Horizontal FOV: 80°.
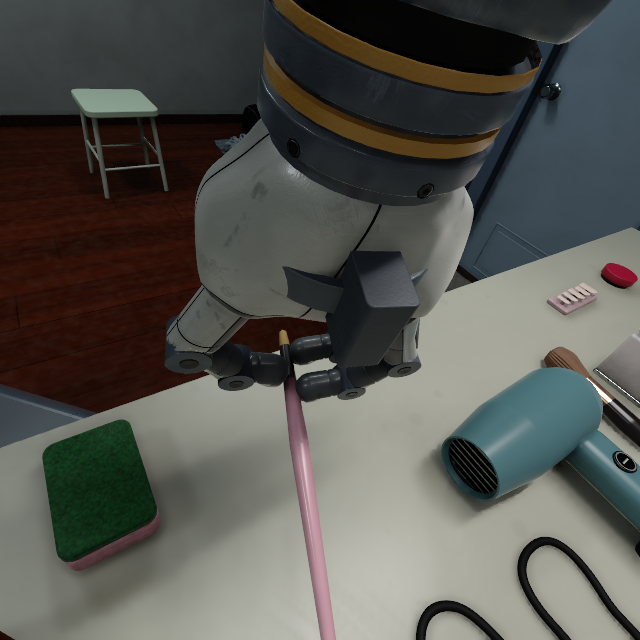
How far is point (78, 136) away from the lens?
2.563 meters

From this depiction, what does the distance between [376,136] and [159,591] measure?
282mm

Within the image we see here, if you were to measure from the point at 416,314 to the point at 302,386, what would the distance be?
0.089m

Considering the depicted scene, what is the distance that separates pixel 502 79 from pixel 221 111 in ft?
11.889

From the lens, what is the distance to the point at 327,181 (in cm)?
8.5

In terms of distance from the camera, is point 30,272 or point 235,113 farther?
point 235,113

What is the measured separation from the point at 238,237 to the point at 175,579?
0.242 metres

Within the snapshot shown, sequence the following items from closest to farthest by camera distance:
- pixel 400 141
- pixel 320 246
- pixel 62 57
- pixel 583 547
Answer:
pixel 400 141, pixel 320 246, pixel 583 547, pixel 62 57

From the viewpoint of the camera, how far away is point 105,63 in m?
2.550

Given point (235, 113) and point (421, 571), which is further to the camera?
point (235, 113)

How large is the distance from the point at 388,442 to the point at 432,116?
30.6cm

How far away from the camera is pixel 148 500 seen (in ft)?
0.797

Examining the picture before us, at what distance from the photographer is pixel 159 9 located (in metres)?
2.516

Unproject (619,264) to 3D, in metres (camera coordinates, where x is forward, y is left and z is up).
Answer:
(0.667, -0.530, 0.098)

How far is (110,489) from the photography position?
244 mm

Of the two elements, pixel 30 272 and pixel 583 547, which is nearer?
pixel 583 547

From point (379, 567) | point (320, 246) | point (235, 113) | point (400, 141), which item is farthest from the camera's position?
point (235, 113)

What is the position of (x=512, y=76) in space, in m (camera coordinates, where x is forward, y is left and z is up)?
(0.068, -0.034, 0.044)

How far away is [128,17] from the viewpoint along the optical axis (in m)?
2.460

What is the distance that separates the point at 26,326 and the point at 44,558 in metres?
1.467

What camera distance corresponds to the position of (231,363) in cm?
18.1

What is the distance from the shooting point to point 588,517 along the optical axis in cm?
31.7

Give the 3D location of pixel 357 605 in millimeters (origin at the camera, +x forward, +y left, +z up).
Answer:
(246, -24, -186)
